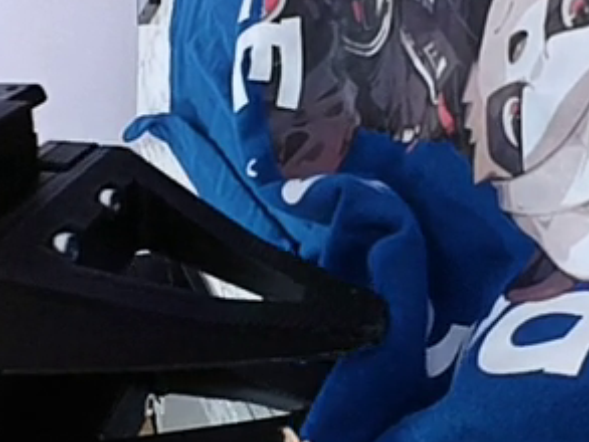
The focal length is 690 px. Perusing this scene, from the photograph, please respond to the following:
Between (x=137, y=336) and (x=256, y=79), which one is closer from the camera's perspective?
(x=137, y=336)

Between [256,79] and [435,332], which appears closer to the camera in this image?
[435,332]

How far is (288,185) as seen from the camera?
0.210m

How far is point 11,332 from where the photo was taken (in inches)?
4.63

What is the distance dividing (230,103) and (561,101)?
21.8 cm

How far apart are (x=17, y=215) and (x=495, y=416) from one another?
0.339 feet

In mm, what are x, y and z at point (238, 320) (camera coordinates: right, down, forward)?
(-10, 18, 123)

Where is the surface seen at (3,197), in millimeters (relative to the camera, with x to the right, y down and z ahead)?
(-62, -5, 138)

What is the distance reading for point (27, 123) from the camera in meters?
0.146

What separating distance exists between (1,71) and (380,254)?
2.080ft

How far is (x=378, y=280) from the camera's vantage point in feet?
0.486

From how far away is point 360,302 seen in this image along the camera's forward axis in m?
0.133

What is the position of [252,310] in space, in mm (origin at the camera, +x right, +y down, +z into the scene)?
(-8, 16, 126)

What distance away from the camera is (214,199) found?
0.367 m

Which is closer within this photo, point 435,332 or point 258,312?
point 258,312

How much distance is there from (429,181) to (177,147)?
29.8 centimetres

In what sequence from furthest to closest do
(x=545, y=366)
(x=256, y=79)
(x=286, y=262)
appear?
(x=256, y=79), (x=286, y=262), (x=545, y=366)

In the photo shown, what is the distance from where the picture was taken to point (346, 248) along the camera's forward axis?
160 mm

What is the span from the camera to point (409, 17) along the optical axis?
0.604 ft

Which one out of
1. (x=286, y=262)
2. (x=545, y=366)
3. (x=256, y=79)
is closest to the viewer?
(x=545, y=366)

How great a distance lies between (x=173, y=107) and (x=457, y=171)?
14.18 inches

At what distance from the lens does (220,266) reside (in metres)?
0.150

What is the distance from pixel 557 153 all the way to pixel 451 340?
49 millimetres
